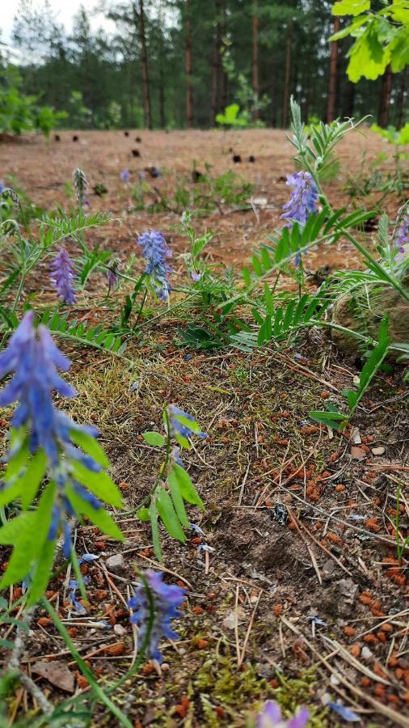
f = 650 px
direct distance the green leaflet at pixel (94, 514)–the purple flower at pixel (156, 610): 46 millimetres
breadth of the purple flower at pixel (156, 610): 16 millimetres
